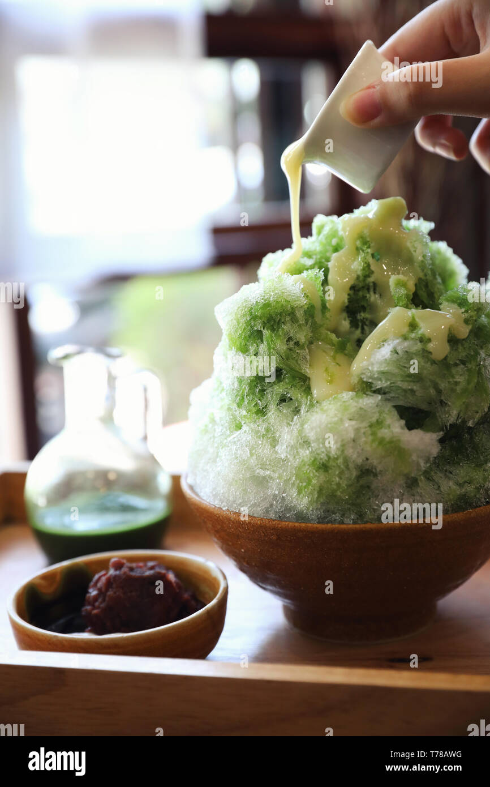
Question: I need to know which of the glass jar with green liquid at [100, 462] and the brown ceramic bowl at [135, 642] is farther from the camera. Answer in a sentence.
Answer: When the glass jar with green liquid at [100, 462] and the brown ceramic bowl at [135, 642] are compared by camera distance, the farther is the glass jar with green liquid.

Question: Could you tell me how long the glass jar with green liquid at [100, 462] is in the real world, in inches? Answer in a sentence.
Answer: The span of the glass jar with green liquid at [100, 462] along its longest direction is 4.1 inches.

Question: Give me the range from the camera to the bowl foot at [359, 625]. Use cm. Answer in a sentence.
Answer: The distance from the camera to the bowl foot at [359, 625] is 49.2 centimeters.

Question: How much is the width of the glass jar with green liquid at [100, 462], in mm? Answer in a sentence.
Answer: The glass jar with green liquid at [100, 462] has a width of 68 millimeters.

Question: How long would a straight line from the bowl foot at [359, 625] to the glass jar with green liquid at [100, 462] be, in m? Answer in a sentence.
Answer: Between the bowl foot at [359, 625] and the glass jar with green liquid at [100, 462], the distance is 0.176 meters.

